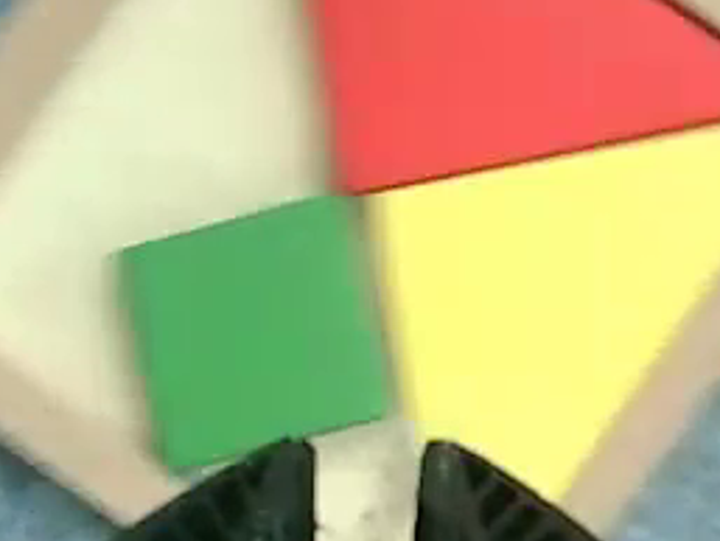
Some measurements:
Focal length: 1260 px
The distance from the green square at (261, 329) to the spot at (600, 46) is 6.5 centimetres.
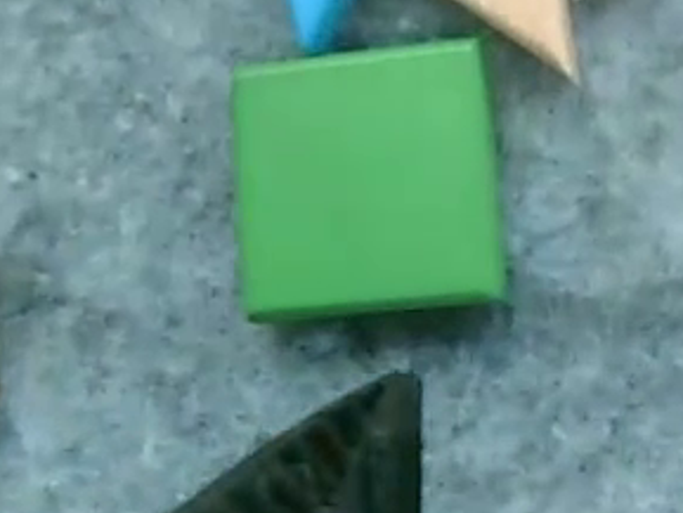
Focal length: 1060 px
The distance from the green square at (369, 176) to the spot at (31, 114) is 5.7 centimetres.
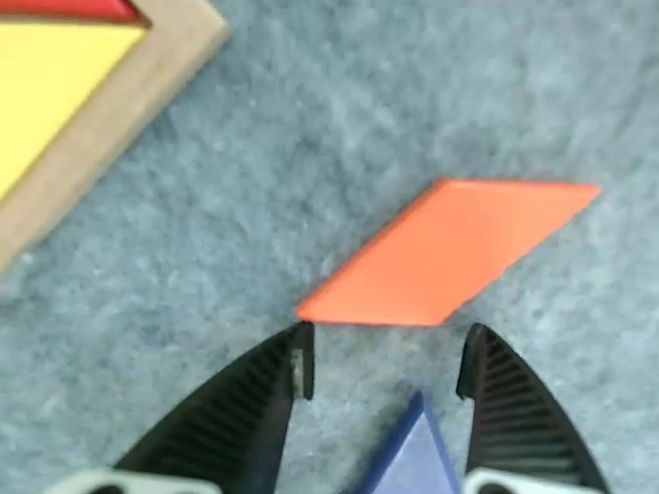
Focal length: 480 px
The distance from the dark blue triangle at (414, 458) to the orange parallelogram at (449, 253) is 5.7 centimetres.
